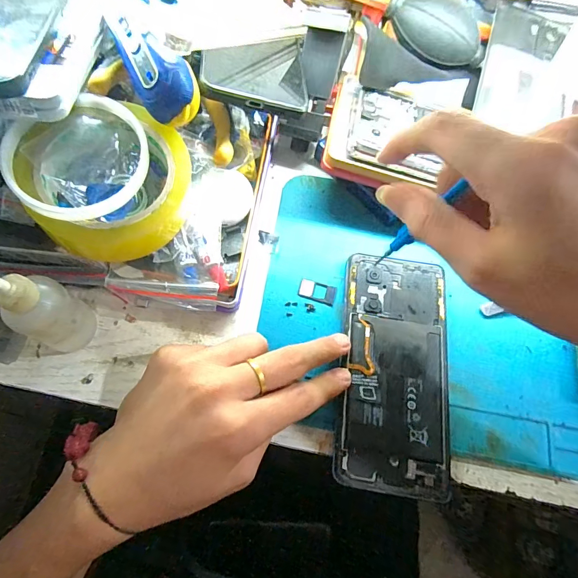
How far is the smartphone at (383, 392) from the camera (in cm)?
26.4
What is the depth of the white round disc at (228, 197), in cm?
29.4
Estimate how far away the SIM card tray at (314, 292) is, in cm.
29.1
